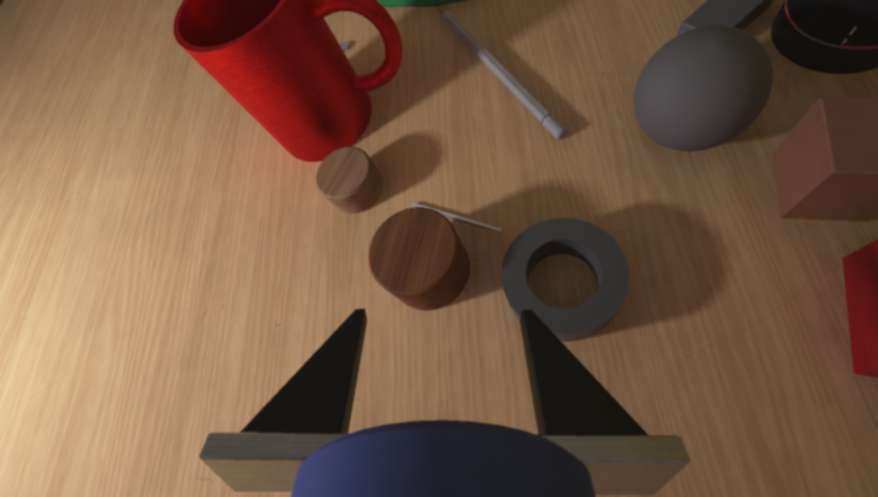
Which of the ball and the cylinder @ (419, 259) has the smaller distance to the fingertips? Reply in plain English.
Of the ball and the cylinder @ (419, 259), the one closer to the gripper's fingertips is the cylinder.
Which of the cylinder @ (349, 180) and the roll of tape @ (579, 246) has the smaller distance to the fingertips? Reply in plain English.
Of the cylinder @ (349, 180) and the roll of tape, the one closer to the gripper's fingertips is the roll of tape.
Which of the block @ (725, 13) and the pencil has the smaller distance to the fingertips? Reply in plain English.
Of the block @ (725, 13) and the pencil, the one closer to the gripper's fingertips is the pencil.
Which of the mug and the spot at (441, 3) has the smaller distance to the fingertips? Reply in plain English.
Of the mug and the spot at (441, 3), the one closer to the gripper's fingertips is the mug.
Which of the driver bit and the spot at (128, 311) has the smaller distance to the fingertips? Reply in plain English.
Of the driver bit and the spot at (128, 311), the one closer to the gripper's fingertips is the driver bit.
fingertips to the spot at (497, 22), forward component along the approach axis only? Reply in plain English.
The gripper's remaining advance to be level with the spot at (497, 22) is 21.9 centimeters.
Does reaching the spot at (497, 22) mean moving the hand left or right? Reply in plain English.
The spot at (497, 22) lies to the gripper's right.
